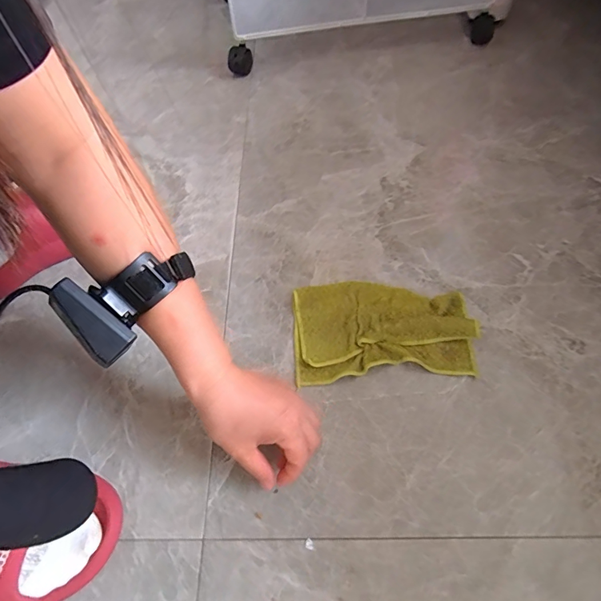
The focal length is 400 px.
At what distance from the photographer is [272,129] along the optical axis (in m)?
0.736

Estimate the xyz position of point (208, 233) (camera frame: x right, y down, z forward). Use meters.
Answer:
(-0.131, -0.095, 0.563)

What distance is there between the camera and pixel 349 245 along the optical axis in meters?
0.552

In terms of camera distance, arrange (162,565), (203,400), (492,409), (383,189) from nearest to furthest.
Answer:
(203,400) → (162,565) → (492,409) → (383,189)

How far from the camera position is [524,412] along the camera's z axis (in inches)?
16.35

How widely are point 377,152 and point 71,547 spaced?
0.648m

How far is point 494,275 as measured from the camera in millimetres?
508

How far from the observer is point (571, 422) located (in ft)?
1.336

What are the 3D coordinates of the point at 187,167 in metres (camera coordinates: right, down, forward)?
(-0.186, -0.219, 0.650)

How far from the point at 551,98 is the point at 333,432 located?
2.493 feet

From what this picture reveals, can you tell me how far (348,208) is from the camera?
0.594 meters

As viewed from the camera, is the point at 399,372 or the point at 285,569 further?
the point at 399,372

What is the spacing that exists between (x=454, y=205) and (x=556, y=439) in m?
0.342

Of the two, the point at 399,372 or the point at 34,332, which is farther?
the point at 34,332

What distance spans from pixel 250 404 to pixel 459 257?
35.1 centimetres

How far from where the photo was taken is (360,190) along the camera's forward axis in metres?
0.606

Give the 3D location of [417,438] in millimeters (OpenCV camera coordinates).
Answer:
(122, 143, 410)

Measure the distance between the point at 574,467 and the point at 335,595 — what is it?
0.847ft

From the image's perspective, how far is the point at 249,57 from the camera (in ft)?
2.625

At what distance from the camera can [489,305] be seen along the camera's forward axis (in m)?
0.485

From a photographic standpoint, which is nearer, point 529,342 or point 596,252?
point 529,342

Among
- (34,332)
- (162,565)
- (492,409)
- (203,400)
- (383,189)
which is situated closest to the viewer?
(203,400)

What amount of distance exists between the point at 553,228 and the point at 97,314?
1.867 ft
